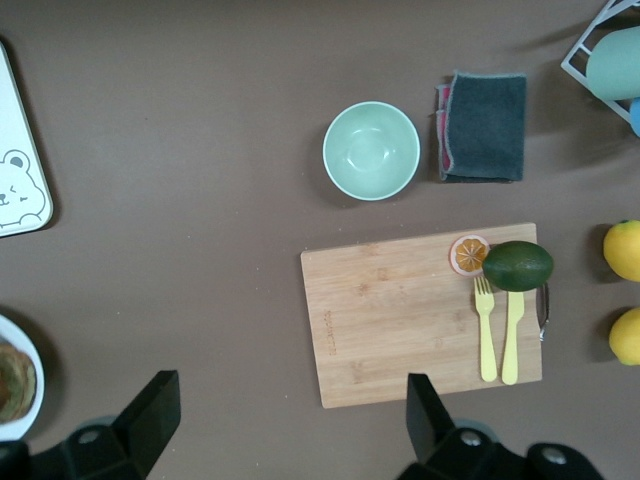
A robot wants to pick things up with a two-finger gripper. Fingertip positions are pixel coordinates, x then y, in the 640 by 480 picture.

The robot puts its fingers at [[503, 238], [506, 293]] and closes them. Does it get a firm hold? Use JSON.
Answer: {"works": true}

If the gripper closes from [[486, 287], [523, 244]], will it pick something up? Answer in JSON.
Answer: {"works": false, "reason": "finger_hits_object"}

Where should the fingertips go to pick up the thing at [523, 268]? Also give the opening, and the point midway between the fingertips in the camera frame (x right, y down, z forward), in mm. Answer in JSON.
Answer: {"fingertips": [[509, 233], [520, 294]], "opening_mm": 85, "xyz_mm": [252, 30, 506]}

